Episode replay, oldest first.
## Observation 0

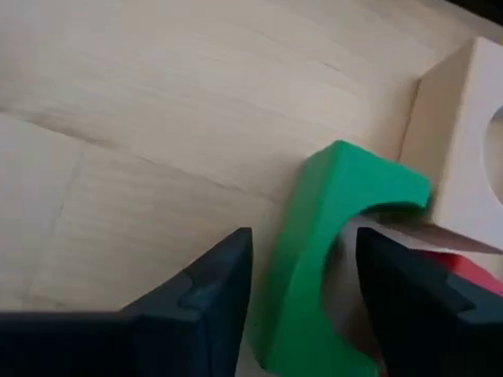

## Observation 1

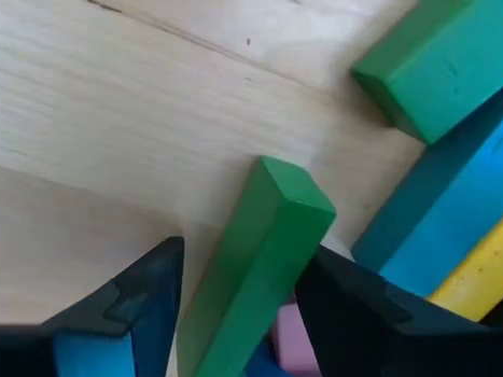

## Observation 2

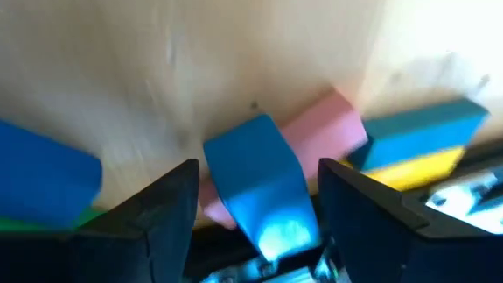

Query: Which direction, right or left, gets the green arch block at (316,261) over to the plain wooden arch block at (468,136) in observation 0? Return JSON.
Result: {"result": "right"}
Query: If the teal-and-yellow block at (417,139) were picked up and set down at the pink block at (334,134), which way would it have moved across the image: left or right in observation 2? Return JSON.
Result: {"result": "left"}
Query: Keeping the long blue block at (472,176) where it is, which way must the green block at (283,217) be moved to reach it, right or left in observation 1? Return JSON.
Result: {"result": "right"}
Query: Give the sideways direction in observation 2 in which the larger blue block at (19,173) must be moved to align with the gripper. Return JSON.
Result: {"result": "right"}
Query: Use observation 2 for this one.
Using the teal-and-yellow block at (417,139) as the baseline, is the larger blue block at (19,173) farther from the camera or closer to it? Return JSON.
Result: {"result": "closer"}
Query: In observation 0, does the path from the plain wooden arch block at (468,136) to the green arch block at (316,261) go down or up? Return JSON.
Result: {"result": "down"}
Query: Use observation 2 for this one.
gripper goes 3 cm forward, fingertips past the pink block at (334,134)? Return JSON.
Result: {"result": true}
